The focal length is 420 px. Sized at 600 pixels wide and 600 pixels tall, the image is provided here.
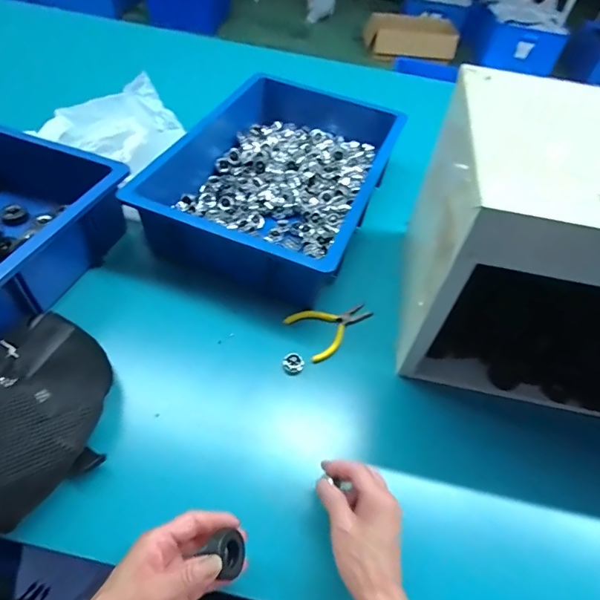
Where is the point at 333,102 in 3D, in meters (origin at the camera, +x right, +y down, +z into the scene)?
(0.067, -0.395, 0.829)

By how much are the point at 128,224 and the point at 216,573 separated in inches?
20.55

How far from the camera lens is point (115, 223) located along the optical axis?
0.633m

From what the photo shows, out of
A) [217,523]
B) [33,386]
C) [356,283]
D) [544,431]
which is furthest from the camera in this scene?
[356,283]

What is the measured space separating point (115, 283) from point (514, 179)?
1.720ft

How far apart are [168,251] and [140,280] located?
0.059 metres

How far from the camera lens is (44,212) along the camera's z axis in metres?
0.659

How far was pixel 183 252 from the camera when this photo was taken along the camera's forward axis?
60.8 cm

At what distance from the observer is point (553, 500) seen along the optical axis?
0.505m

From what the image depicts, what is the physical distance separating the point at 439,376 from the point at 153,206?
1.511ft

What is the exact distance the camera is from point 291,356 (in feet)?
1.774

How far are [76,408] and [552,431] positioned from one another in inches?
22.10

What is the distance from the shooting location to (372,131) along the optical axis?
82.1 centimetres

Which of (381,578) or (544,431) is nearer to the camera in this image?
(381,578)

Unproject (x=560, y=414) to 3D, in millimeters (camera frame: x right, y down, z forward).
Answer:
(330, 145, 527)

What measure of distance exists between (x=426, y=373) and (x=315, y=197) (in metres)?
0.353

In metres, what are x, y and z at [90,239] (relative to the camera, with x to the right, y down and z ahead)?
(-0.297, -0.086, 0.589)

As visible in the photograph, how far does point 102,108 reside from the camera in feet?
2.732

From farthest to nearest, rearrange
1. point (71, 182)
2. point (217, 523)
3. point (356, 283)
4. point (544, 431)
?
point (71, 182)
point (356, 283)
point (544, 431)
point (217, 523)

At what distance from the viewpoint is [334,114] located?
83.7 centimetres

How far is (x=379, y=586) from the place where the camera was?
1.099 ft

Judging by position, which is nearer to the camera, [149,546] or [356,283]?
[149,546]

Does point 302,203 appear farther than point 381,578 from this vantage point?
Yes
